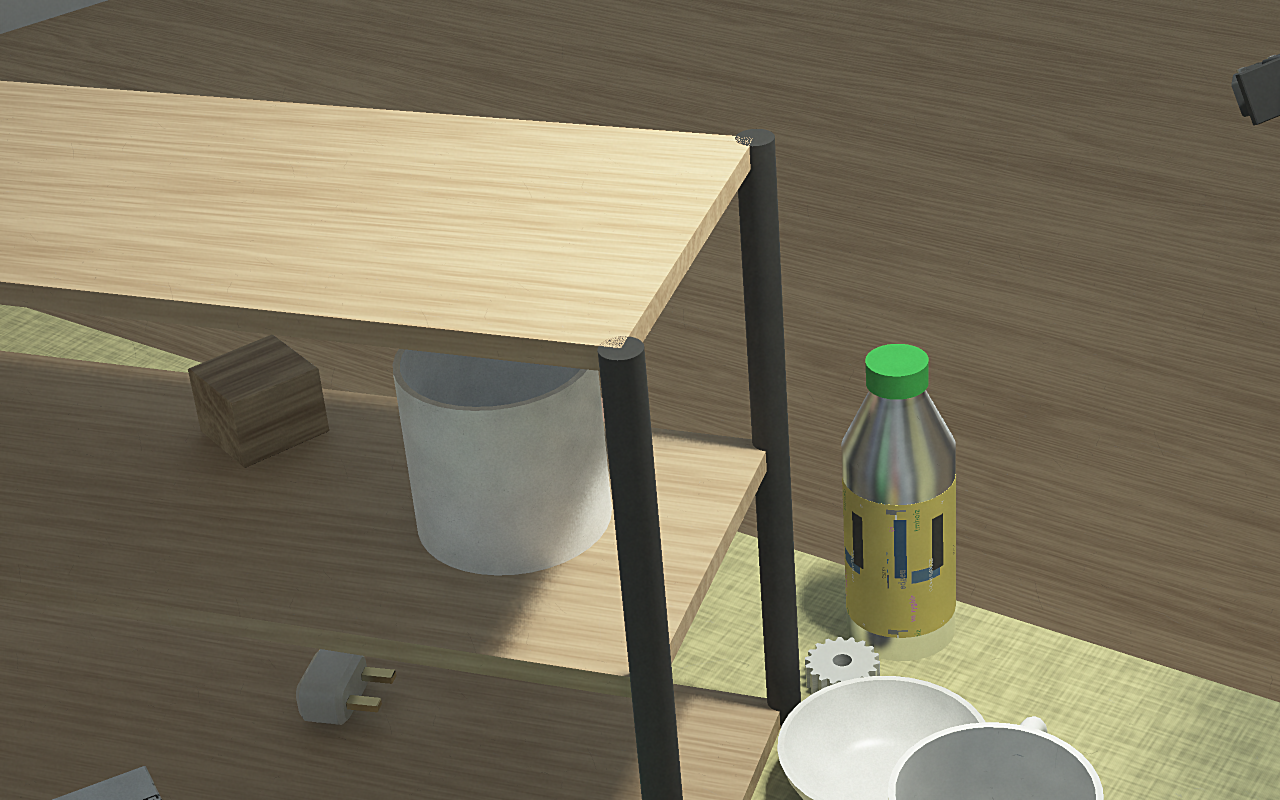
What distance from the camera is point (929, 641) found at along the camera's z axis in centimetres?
112.8

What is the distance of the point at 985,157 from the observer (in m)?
2.983

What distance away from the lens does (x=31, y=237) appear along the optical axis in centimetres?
90.6

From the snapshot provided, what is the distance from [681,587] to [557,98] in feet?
7.805

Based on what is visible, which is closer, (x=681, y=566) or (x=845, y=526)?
(x=681, y=566)

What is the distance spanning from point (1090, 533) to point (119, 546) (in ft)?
4.739

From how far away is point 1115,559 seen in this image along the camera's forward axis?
221.5 centimetres

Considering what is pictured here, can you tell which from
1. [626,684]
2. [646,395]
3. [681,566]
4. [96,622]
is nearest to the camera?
[646,395]

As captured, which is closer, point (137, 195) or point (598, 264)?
point (598, 264)

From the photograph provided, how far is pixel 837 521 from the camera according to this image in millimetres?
2304

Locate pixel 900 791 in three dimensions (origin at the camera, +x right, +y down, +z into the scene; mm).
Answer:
(109, 163, 932)

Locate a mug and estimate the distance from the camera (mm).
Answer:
(503, 460), 913 mm

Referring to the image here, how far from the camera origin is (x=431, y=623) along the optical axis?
36.19 inches

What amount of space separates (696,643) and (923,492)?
155 millimetres

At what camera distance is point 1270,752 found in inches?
41.50

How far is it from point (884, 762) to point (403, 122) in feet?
1.234

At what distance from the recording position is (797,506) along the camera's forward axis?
7.652ft

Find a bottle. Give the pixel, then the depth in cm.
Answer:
(899, 512), 108.3 cm

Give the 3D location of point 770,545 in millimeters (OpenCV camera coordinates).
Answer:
(60, 67, 1036)
